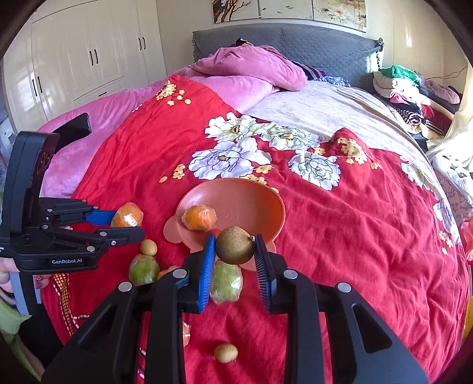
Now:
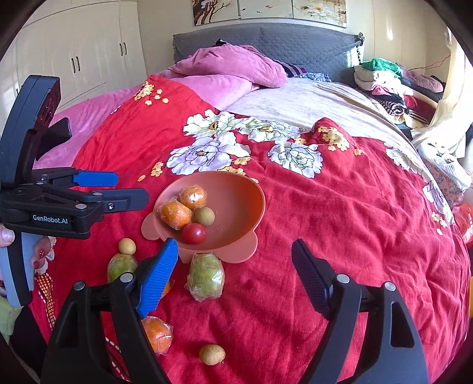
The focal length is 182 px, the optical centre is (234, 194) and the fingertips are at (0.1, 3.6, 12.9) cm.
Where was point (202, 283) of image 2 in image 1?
[222, 287]
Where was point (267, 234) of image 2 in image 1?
[285, 244]
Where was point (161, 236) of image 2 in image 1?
[183, 240]
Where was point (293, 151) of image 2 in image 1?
[313, 161]
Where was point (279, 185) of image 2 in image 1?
[298, 196]
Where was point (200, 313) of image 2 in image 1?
[218, 314]
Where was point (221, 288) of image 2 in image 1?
[239, 293]
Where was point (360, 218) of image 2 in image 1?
[371, 233]
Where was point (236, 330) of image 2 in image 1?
[250, 332]
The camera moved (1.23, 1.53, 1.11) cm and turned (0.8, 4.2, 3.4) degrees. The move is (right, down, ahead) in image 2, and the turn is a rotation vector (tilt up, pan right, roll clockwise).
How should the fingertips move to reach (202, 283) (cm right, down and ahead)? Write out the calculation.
In image 1: (222, 287)
Lens distortion: too large to triangulate
Depth by eye ≈ 15.7 cm
Right of the camera ≈ -3.0 cm
Down from the camera ≈ 8.4 cm
From the fingertips = (right, down, depth) - fingertips = (-3.0, 8.4, 15.7) - (0.1, 3.6, 12.9) = (-3.1, 4.8, 2.8) cm
Between the fingers? no
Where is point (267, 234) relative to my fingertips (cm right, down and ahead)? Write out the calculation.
In image 1: (285, 244)
Lens distortion: small
Corrected for the turn = (285, 244) rotated by (-0.8, -4.2, -3.4) degrees = (274, 243)
Parallax in y = 243 - 234 = 9 px, too small to triangulate
Depth by eye ≈ 21.3 cm
Right of the camera ≈ 4.0 cm
Down from the camera ≈ 4.8 cm
From the fingertips = (right, down, depth) - fingertips = (4.0, 4.8, 21.3) - (0.1, 3.6, 12.9) = (3.9, 1.2, 8.4) cm
Between the fingers? no
